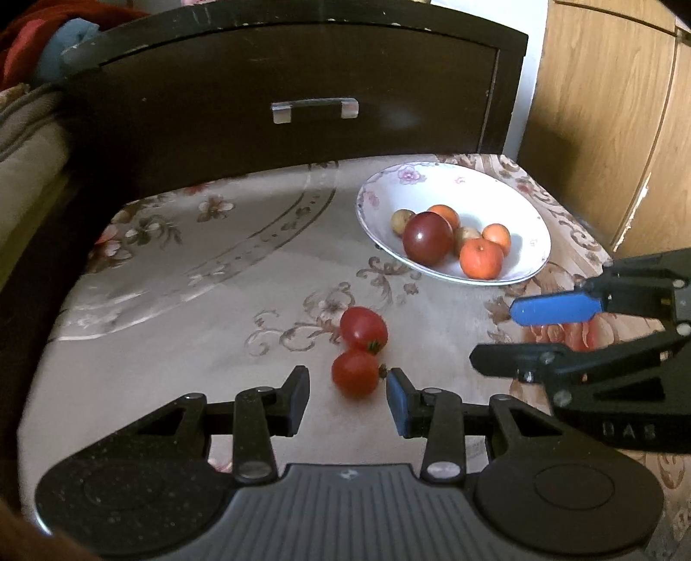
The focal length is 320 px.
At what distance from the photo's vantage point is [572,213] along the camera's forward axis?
656mm

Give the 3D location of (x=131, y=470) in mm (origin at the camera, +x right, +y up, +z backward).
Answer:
(-46, -36, -49)

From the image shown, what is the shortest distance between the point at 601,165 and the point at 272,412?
2.704 ft

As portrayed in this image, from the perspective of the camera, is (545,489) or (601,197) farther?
(601,197)

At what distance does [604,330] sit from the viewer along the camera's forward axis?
0.206m

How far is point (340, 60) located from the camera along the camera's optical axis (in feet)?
0.822

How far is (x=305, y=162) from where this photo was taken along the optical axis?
324 millimetres

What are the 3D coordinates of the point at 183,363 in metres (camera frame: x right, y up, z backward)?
(-0.106, -0.042, -0.185)

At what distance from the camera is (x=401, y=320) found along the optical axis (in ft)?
0.715

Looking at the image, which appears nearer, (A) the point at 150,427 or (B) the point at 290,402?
(A) the point at 150,427

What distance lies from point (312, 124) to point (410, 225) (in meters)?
0.165

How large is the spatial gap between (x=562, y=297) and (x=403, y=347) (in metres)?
0.105

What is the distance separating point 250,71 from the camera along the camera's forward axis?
9.33 inches

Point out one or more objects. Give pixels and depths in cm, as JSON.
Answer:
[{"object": "dark red fruit", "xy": [427, 238], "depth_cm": 21.9}, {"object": "dark wooden drawer", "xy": [302, 86], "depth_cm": 26.3}, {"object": "flowered tablecloth", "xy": [194, 302], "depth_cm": 21.9}, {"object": "small red tomato", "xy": [356, 373], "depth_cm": 16.8}, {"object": "metal handle", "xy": [315, 110], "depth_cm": 27.1}, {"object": "white bowl", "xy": [531, 225], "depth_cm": 25.6}]

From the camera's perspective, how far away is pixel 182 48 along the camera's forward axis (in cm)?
19.7

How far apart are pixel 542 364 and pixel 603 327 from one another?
0.579 ft

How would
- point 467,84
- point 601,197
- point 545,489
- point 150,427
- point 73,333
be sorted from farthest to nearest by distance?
point 601,197, point 467,84, point 73,333, point 150,427, point 545,489

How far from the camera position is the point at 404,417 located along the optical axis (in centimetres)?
10.0
